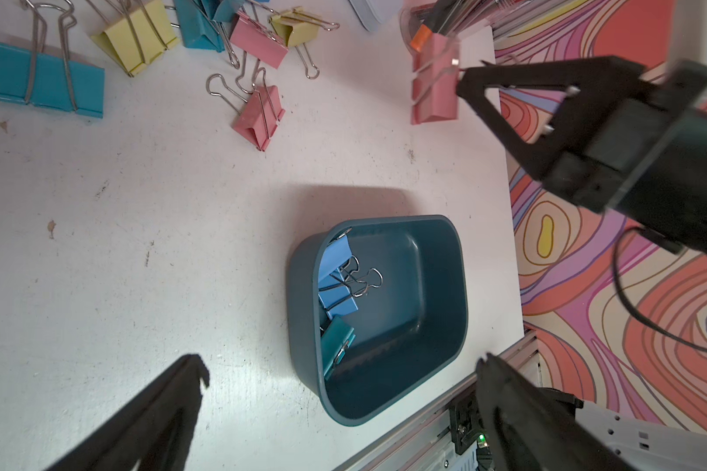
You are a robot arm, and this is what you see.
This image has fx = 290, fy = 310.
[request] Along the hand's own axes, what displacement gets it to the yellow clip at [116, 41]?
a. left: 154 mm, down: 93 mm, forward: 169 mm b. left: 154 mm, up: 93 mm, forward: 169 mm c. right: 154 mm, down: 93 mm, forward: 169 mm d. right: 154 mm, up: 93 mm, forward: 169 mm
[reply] b
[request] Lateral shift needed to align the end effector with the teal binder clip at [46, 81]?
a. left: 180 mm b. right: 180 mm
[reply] a
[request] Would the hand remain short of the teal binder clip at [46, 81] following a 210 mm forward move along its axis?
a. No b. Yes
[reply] a
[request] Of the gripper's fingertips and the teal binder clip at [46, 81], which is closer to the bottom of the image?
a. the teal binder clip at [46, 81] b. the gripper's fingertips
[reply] b
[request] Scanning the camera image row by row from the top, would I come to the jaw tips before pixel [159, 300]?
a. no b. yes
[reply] a
